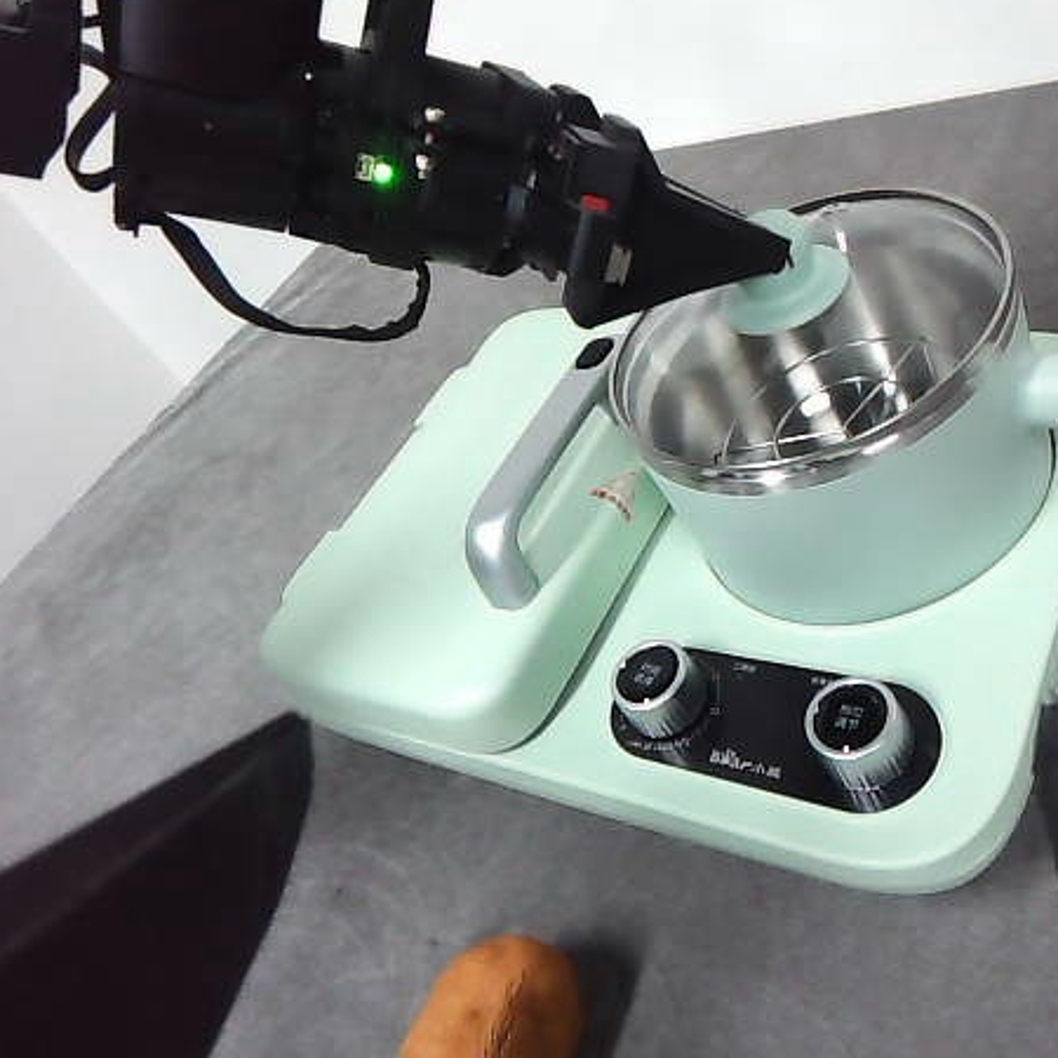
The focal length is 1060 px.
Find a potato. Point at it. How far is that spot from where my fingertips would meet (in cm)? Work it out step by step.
Where the fingertips would meet: at (680, 744), depth ≈ 12.3 cm
Potato: at (504, 1002), depth ≈ 37.0 cm
Ahead = object depth - fingertip depth = 37.0 - 12.3 = 24.7 cm
Right of the fingertips ≈ -5.9 cm
Down from the fingertips ≈ 14.9 cm
Distance = √(ahead² + right² + down²) = √(24.7² + (-5.9)² + 14.9²) = 29.4 cm
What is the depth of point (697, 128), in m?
0.869
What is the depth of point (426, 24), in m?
0.317
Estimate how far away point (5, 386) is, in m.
1.387
